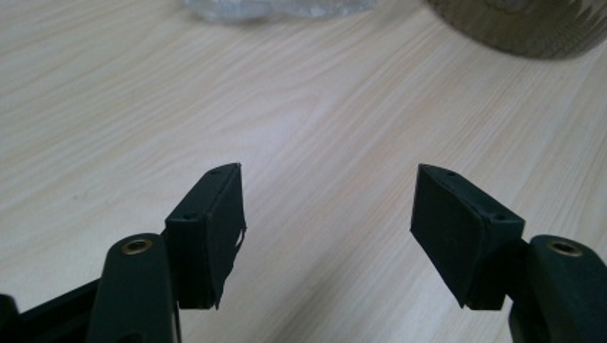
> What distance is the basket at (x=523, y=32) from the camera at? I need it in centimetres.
26.9 centimetres
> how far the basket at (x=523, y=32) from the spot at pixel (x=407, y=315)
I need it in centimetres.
26.9 centimetres
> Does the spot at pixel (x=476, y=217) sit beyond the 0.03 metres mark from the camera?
Yep
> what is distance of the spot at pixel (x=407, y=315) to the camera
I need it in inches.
5.6 inches
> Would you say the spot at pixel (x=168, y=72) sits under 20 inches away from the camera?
Yep
